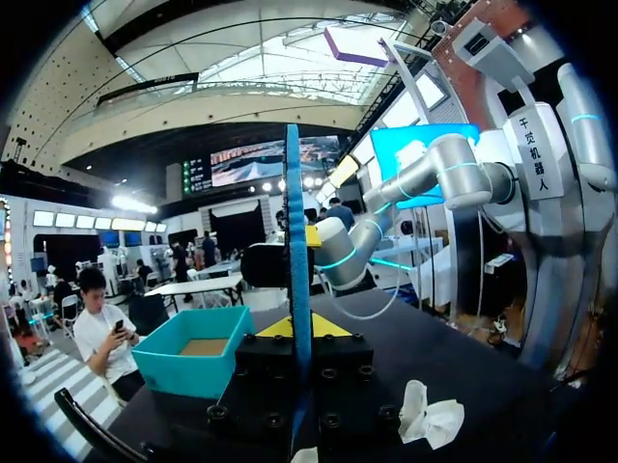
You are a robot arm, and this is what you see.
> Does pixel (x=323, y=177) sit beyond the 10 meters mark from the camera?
No
